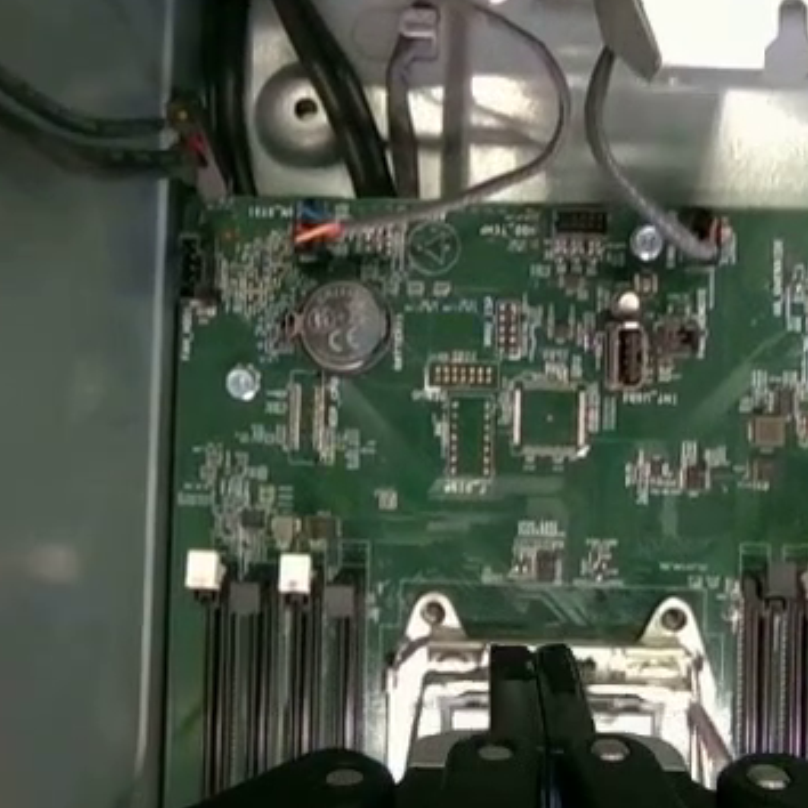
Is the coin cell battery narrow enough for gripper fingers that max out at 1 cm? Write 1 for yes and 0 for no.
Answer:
0
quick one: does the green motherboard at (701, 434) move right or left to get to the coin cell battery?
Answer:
Left
